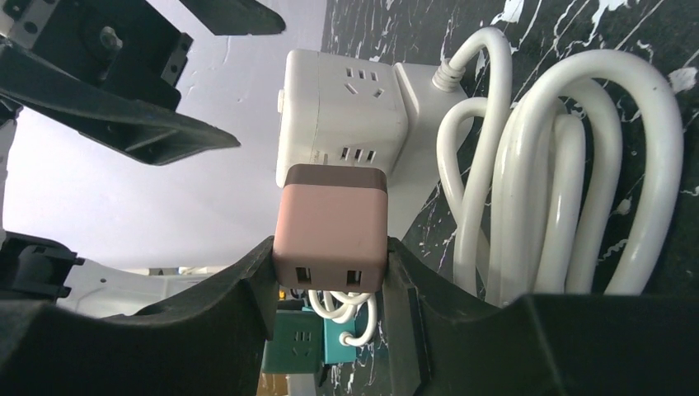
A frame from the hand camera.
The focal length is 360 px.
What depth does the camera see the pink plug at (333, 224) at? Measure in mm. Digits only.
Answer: 125
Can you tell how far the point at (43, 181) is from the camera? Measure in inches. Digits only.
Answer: 26
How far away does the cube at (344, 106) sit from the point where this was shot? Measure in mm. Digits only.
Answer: 158
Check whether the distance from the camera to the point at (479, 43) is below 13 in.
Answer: Yes
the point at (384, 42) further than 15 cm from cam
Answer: Yes
